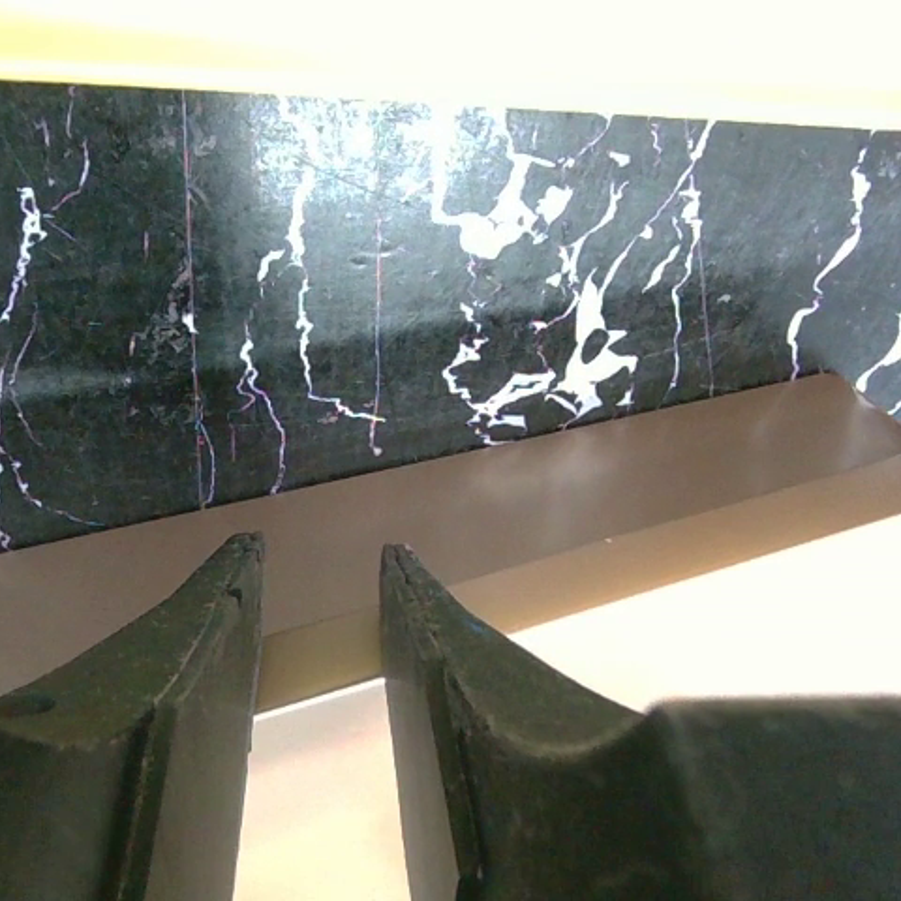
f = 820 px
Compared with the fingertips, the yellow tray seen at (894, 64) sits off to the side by 12 cm to the right.
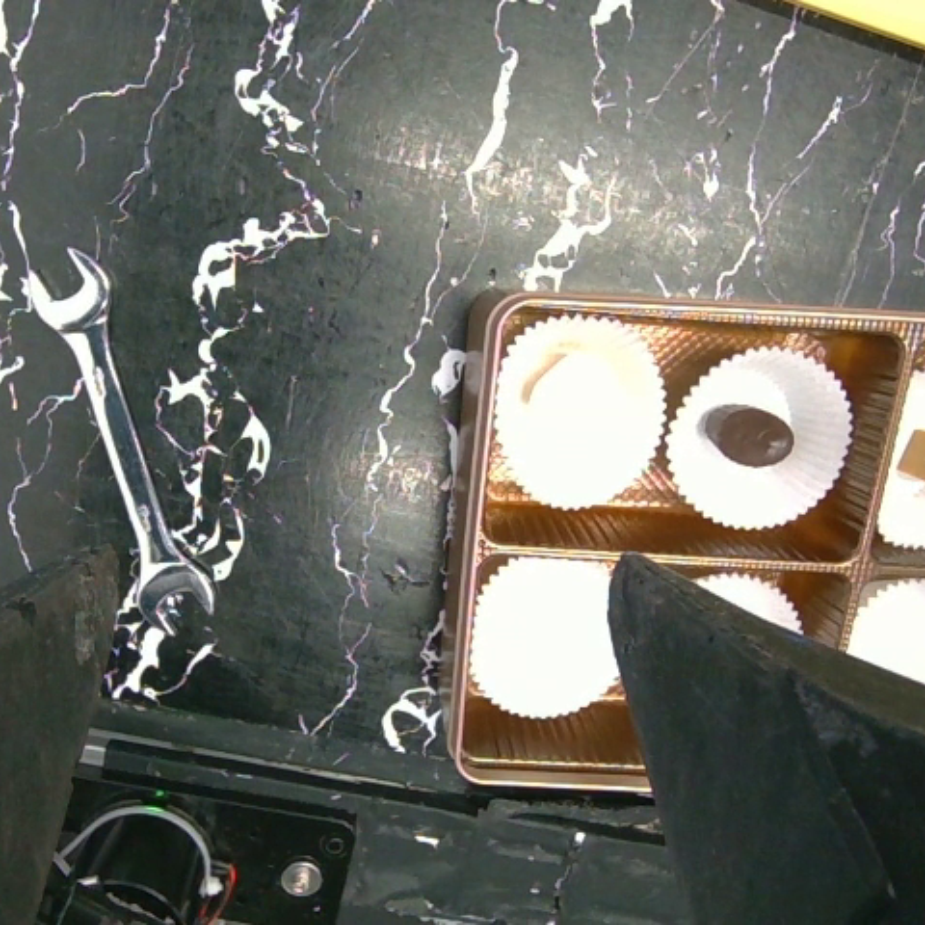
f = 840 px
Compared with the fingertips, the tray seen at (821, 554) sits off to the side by 19 cm to the right.
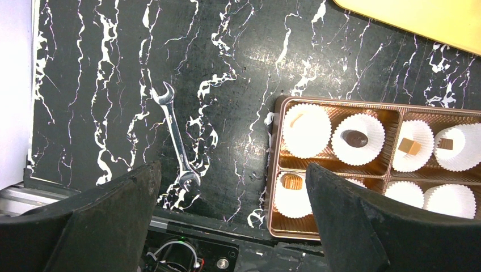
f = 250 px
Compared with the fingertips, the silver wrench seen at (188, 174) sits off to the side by 7 cm to the left.
